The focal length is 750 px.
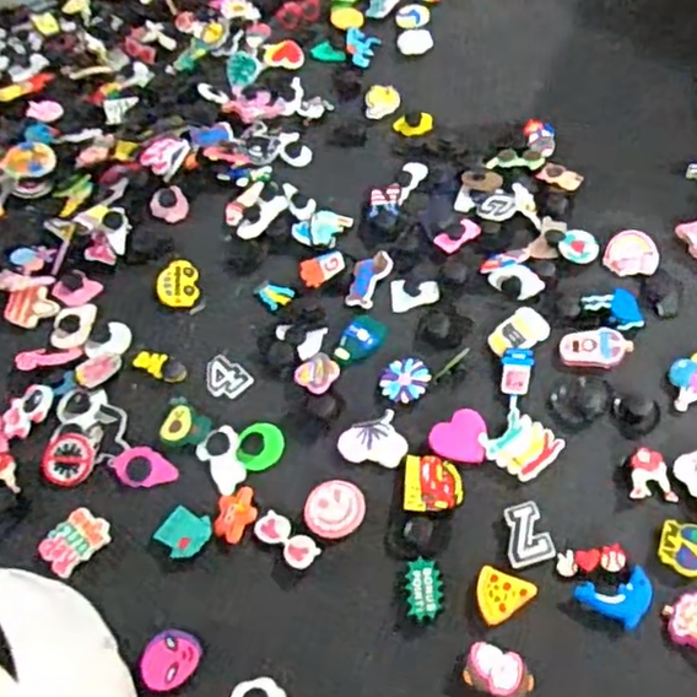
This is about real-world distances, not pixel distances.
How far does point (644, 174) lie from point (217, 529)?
12.17 inches

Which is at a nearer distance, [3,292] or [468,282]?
[468,282]

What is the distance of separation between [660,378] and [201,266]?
0.26 meters

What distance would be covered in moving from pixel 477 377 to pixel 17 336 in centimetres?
25.1

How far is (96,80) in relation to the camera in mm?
550

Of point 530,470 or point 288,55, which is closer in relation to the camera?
point 530,470

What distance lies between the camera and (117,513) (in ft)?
1.21

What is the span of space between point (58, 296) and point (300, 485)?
18.8 centimetres

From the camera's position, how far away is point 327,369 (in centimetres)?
38.5

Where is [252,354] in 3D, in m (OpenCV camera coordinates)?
(-0.049, 0.003, 0.408)

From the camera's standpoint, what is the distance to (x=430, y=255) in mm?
418

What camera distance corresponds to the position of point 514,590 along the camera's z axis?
0.31 m

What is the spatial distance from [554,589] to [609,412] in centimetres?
8.9

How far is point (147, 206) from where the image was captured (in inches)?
18.54

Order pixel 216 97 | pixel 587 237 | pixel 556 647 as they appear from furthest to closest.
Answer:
pixel 216 97 > pixel 587 237 > pixel 556 647

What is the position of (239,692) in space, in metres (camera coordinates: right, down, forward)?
(-0.042, 0.136, 0.312)

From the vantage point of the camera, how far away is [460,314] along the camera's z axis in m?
0.40

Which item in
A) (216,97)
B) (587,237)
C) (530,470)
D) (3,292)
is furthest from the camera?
(216,97)

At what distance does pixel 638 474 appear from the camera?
326 mm

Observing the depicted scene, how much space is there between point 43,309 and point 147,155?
0.12 metres

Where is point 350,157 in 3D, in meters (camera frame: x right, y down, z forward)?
(0.003, -0.121, 0.477)

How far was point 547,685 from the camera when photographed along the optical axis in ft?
0.98

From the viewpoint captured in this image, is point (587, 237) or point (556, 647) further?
point (587, 237)
